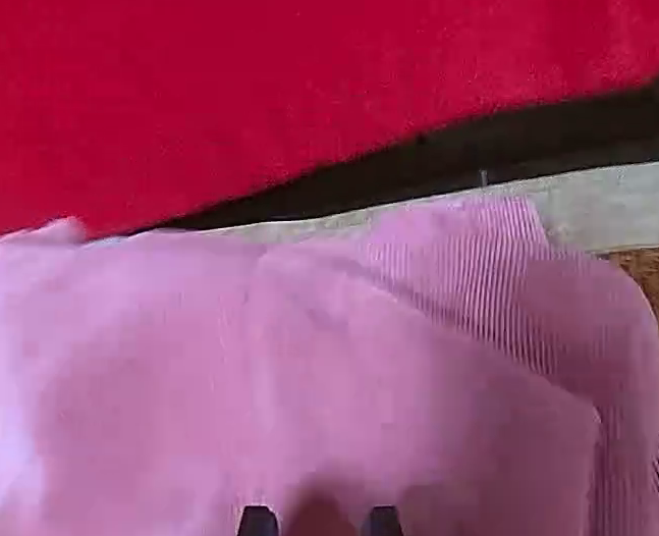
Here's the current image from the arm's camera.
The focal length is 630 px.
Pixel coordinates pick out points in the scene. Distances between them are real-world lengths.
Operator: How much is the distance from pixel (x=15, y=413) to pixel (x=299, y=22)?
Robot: Approximately 20.1 cm
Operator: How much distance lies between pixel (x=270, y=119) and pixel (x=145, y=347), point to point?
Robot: Approximately 15.9 cm
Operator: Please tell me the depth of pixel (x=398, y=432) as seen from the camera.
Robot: Approximately 13.2 cm
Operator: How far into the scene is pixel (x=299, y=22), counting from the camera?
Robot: Approximately 27.0 cm
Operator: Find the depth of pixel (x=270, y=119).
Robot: Approximately 29.3 cm
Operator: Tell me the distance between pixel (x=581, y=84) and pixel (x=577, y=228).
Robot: Approximately 6.7 cm
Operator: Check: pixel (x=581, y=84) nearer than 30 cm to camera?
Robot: Yes
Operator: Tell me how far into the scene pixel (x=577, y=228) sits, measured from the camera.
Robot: Approximately 21.8 cm
